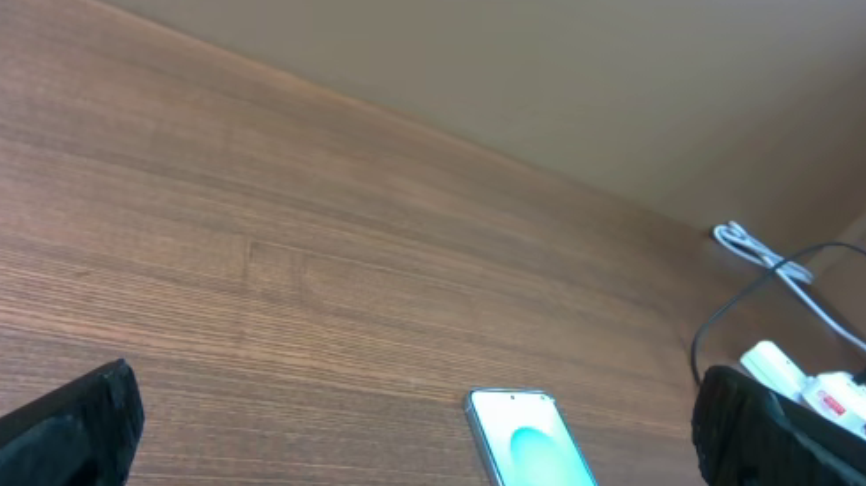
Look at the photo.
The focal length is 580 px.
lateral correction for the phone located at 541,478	right
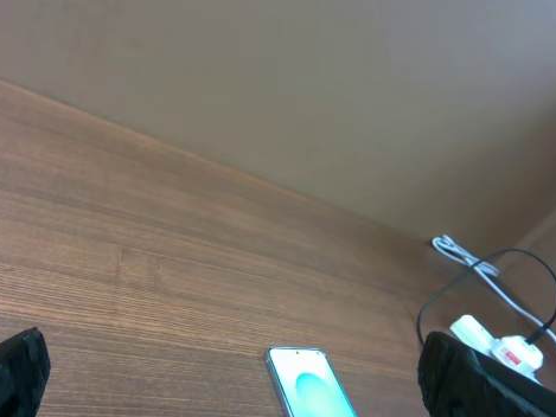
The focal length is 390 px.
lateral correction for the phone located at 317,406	right
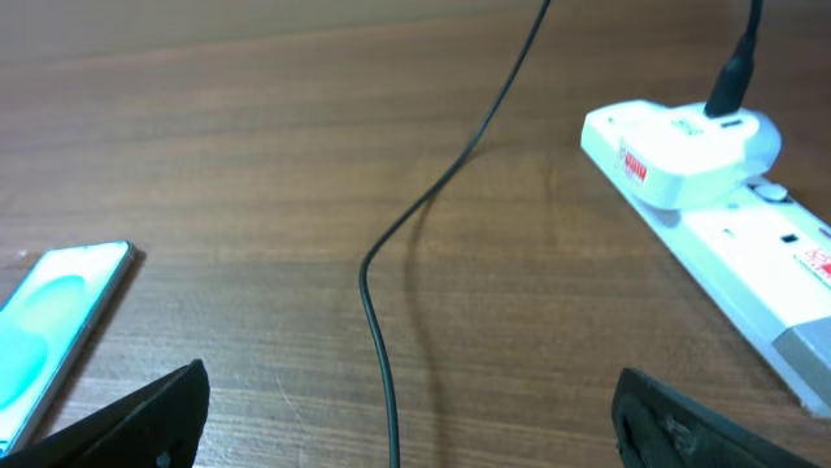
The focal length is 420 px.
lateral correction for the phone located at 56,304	left
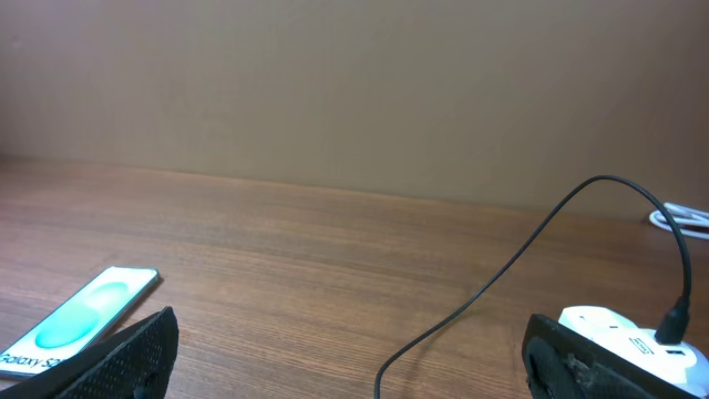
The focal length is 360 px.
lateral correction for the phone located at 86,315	left
